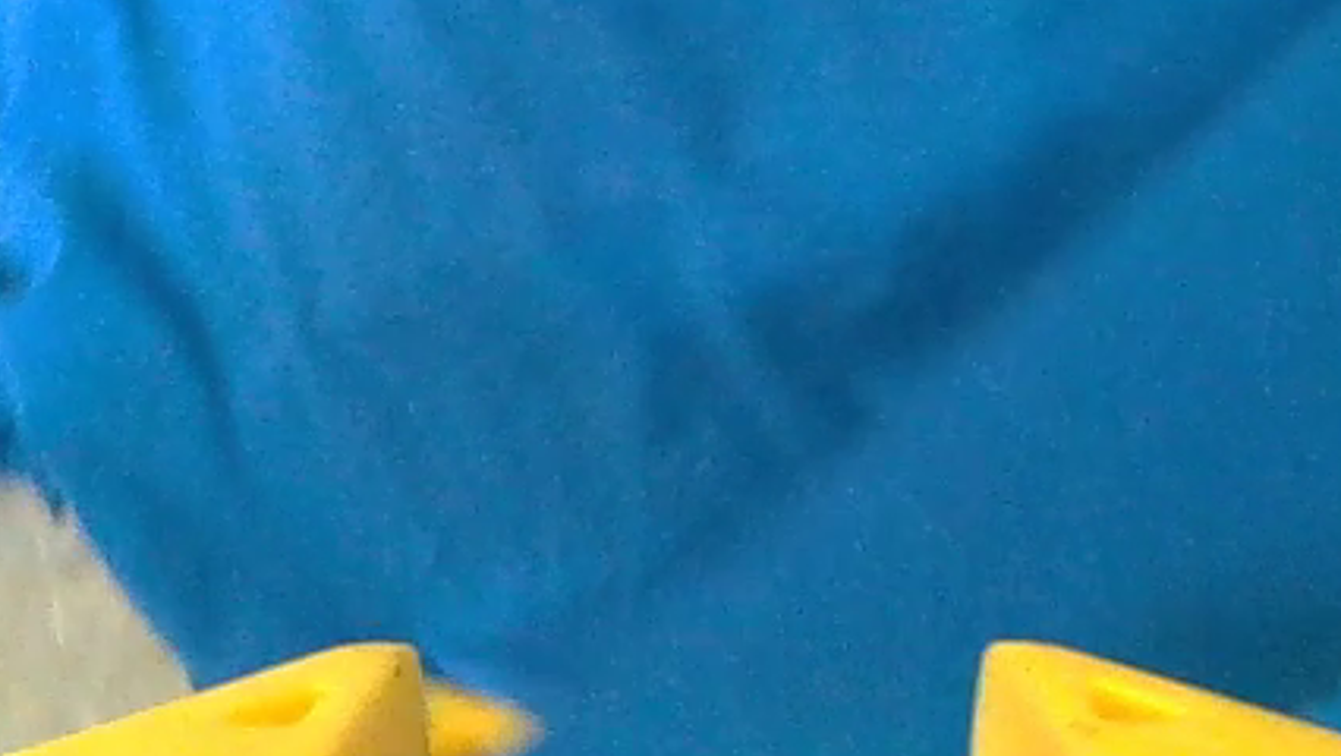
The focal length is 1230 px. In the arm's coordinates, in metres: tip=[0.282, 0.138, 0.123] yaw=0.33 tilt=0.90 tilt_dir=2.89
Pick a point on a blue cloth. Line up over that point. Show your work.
Blue cloth: at (873, 121)
Spot straight below the gripper: (1239, 500)
Error right in the picture ~ -0.056 m
Error up in the picture ~ 0.053 m
Picture right, in the arm's axes = (cos(yaw), sin(yaw)) = (cos(0.33), sin(0.33)) = (0.946, 0.324)
Picture up, in the arm's axes = (-sin(yaw), cos(yaw)) = (-0.324, 0.946)
Move = error right * picture right + error up * picture up = -0.056 * (0.946, 0.324) + 0.053 * (-0.324, 0.946) = (-0.070, 0.032) m
Target = tip + move = (0.282, 0.138) + (-0.070, 0.032) = (0.212, 0.170) m
Distance to move = sqrt((-0.070)**2 + 0.032**2) = 0.077 m
Lined up before the move (within 0.02 m)? 0.077 >= 0.02, so no
